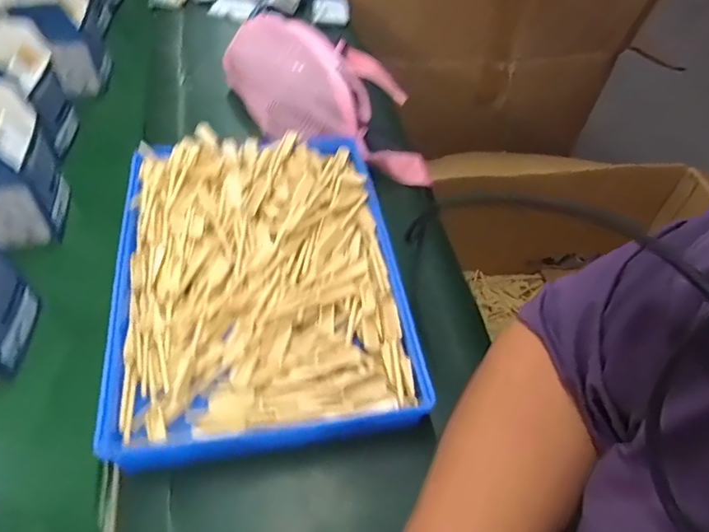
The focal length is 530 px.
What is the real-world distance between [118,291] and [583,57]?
3.476ft

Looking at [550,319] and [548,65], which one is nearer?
[550,319]

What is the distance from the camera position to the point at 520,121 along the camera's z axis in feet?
4.46

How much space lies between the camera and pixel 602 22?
1.02 metres

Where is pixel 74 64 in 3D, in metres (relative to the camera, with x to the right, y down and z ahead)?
(-0.345, -0.248, 0.642)

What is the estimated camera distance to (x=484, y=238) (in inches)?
42.55

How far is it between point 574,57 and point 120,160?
922mm

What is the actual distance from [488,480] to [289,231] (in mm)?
262

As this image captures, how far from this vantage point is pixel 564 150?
1503 mm

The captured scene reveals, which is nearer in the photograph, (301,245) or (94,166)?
(301,245)

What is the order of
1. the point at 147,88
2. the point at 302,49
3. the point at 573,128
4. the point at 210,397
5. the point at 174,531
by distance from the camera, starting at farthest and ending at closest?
the point at 573,128, the point at 147,88, the point at 302,49, the point at 210,397, the point at 174,531

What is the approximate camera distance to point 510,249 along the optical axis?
1.08 m

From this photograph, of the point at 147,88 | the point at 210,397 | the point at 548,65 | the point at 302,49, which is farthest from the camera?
the point at 548,65

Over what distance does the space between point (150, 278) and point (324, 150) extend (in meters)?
0.23

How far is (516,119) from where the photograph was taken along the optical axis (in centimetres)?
134.7

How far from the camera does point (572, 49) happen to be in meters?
1.08

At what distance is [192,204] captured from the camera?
1.597 ft

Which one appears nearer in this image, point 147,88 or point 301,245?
point 301,245

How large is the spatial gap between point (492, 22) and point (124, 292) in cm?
88.8

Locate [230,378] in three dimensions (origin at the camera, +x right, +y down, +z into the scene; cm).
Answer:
(-9.5, 8.6, 40.2)

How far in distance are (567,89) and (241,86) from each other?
880mm

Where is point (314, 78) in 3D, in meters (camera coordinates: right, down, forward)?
(-0.049, -0.223, 0.627)

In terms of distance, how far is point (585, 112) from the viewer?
4.351ft
